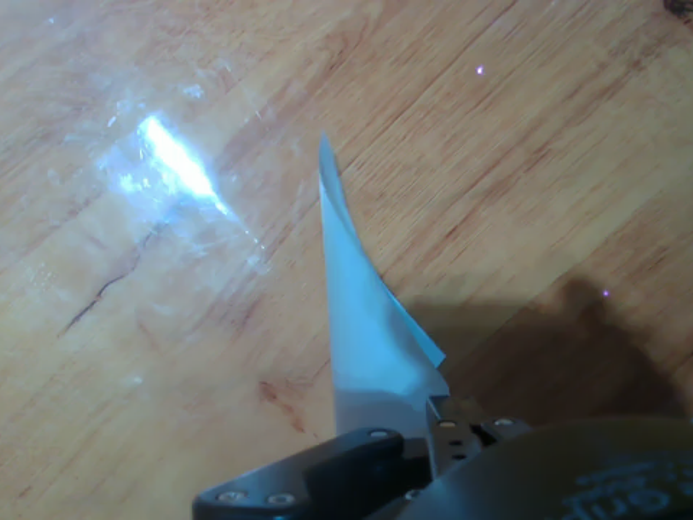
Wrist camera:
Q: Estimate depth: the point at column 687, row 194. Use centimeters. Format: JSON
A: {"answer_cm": 53.1}
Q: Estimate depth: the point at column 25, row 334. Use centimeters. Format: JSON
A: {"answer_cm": 47.2}
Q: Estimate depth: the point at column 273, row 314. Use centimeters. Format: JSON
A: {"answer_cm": 49.4}
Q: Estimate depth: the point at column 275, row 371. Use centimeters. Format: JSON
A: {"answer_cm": 49.7}
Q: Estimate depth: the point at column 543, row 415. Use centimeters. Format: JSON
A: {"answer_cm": 52.7}
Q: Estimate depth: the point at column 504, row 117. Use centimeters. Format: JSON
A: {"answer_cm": 51.0}
